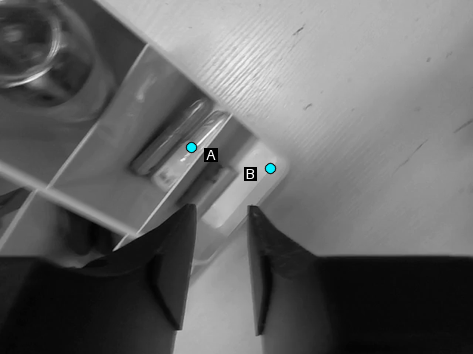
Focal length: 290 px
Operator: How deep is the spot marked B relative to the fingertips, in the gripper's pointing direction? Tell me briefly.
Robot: Roughly 85 millimeters ahead of the tips.
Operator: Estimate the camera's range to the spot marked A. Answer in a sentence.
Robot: The depth is 242 millimeters.
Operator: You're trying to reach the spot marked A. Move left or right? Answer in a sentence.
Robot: I'm going with left.
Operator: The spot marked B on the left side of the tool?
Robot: no
